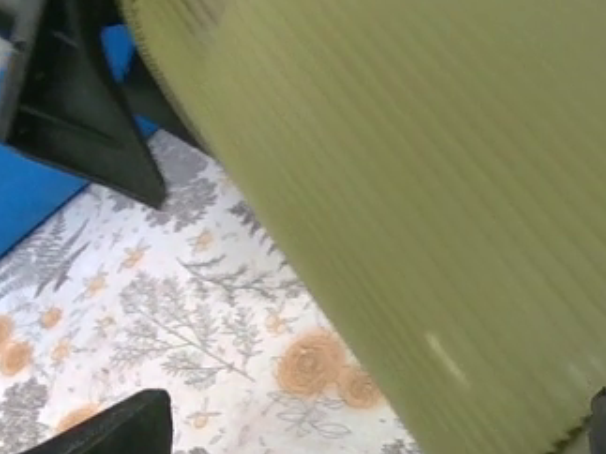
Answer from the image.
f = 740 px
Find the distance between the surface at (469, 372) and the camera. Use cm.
18.5 centimeters
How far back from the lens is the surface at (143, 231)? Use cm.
59.2 centimeters
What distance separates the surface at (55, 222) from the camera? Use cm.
65.2 centimeters
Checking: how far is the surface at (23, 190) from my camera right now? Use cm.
62.2 centimeters
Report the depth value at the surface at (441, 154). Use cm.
20.9 centimeters
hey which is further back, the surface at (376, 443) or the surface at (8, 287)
The surface at (8, 287)
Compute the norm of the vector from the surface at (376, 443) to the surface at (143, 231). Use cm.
28.3 centimeters
